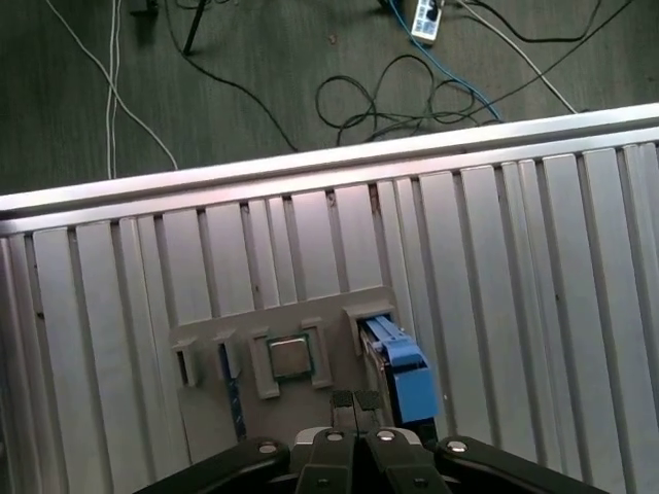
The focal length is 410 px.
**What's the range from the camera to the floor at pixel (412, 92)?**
124.1 cm

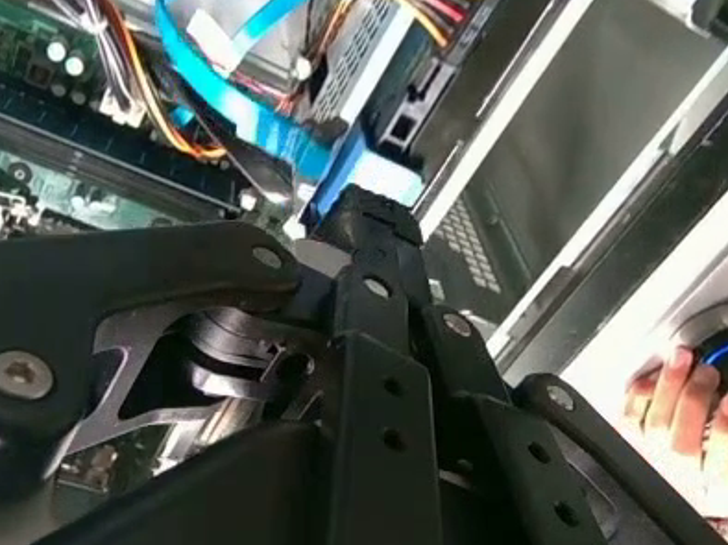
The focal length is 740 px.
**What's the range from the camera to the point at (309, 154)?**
16.1 cm

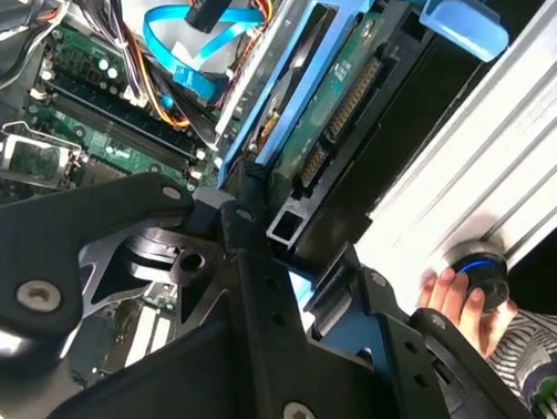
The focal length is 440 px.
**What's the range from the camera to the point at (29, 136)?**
38.1 cm

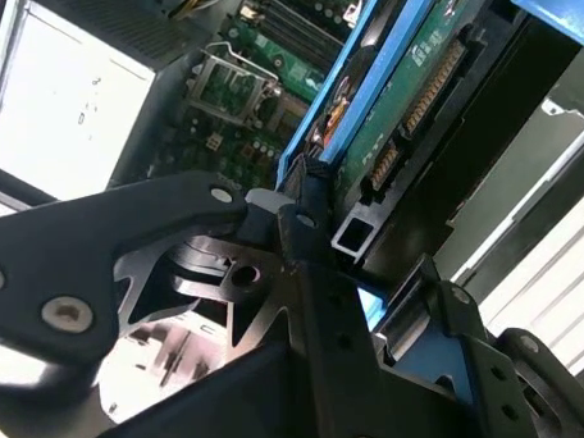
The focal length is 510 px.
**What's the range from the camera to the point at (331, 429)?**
6.4 cm

